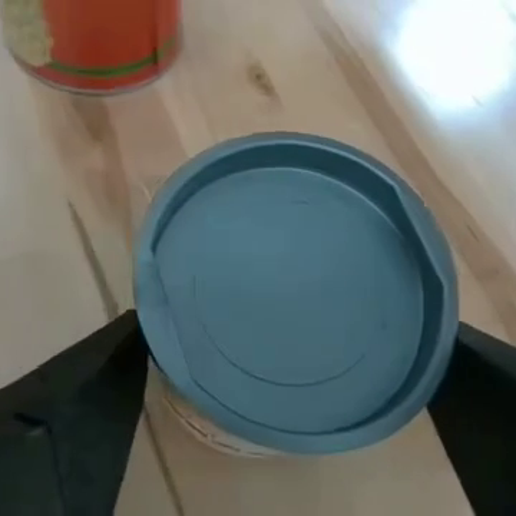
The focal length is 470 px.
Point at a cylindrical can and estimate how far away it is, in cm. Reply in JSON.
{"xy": [95, 45], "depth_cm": 15.0}
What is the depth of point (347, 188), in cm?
10.4
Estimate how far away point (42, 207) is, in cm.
15.5
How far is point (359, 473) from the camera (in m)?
0.14
